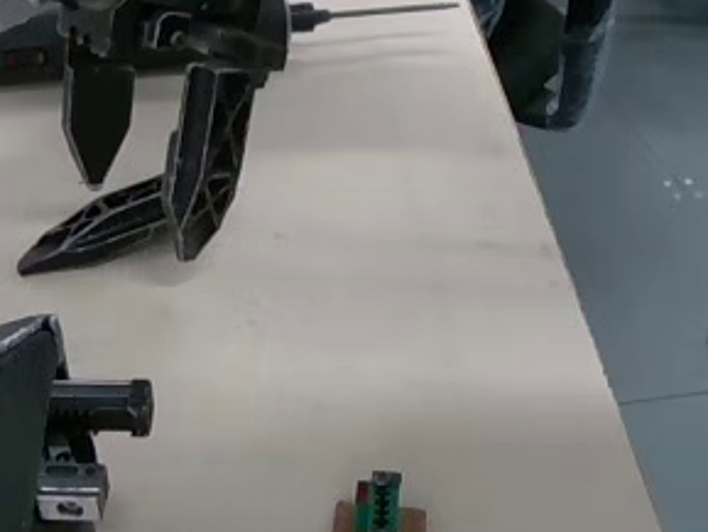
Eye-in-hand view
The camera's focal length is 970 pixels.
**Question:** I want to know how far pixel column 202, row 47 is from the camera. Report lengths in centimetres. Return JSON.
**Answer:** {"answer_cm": 31.5}

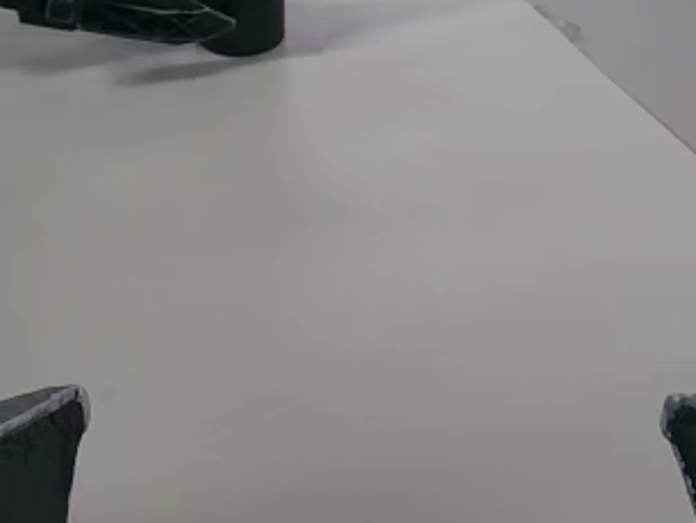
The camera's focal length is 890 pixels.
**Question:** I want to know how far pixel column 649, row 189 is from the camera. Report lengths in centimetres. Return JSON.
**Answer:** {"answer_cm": 38.1}

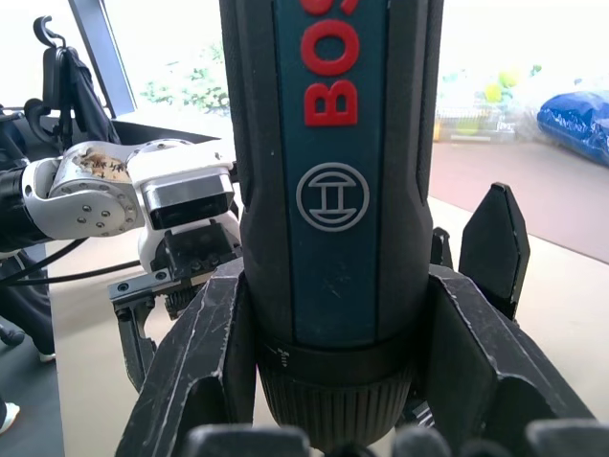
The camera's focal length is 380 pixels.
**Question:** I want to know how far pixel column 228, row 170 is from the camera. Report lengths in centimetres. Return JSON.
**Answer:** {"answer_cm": 18.9}

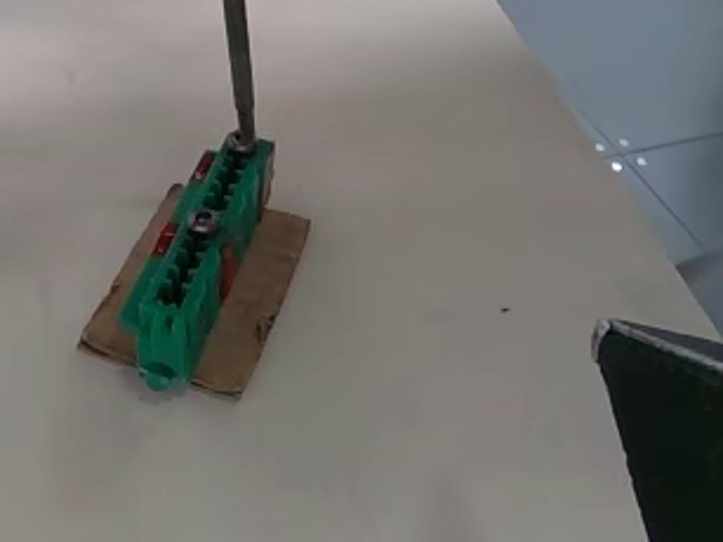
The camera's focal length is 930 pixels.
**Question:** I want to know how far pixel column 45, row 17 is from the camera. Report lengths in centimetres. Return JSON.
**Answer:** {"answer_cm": 19.4}

